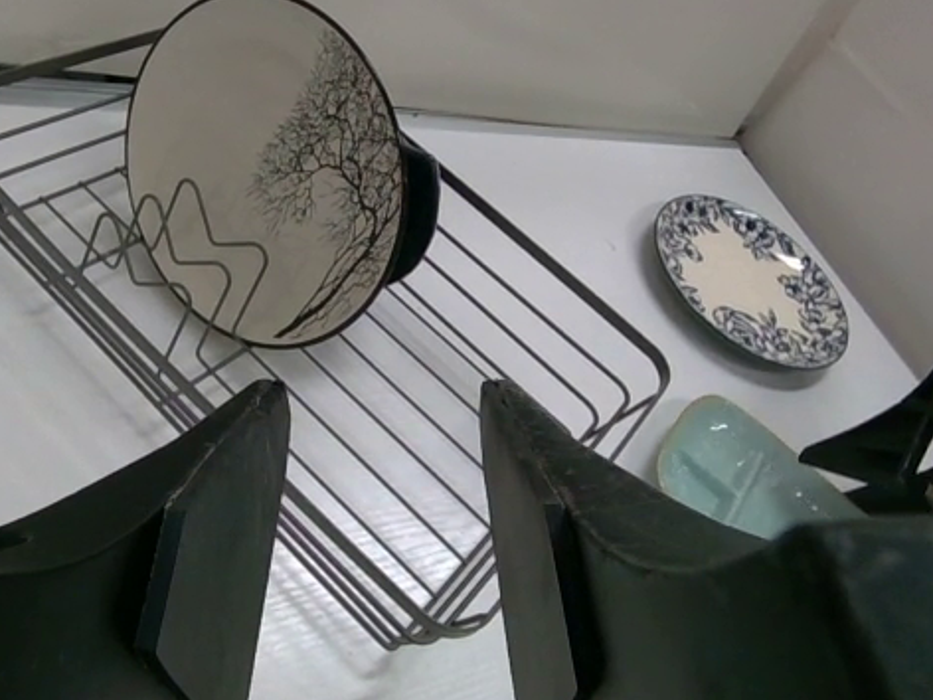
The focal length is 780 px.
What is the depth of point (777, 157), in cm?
96.9
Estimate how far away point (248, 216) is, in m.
0.486
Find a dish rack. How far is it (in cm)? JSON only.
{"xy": [386, 513], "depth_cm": 47.5}
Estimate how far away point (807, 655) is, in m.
0.034
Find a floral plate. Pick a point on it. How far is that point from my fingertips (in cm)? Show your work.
Where the fingertips would meet: at (380, 392), depth: about 14.9 cm
Floral plate: at (742, 271), depth: about 77.6 cm
Forward = object depth - fingertip depth = 77.6 - 14.9 = 62.7 cm
Right of the fingertips: about 34.0 cm
Down from the fingertips: about -5.2 cm
Total distance = sqrt(forward^2 + right^2 + down^2) = sqrt(62.7^2 + 34.0^2 + (-5.2)^2) = 71.5 cm
